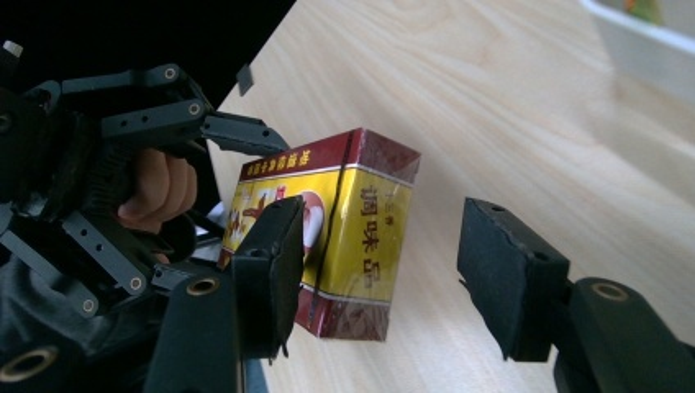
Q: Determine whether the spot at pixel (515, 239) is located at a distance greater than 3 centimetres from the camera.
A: Yes.
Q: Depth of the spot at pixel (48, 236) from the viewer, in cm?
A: Approx. 16.0 centimetres.
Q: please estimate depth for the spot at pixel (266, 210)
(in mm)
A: Approx. 88 millimetres.
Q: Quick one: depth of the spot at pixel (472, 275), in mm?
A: Approx. 96 millimetres.
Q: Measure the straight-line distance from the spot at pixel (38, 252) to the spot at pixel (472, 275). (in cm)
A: Approx. 17.5 centimetres.
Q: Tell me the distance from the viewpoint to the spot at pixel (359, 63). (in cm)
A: Approx. 28.4 centimetres.
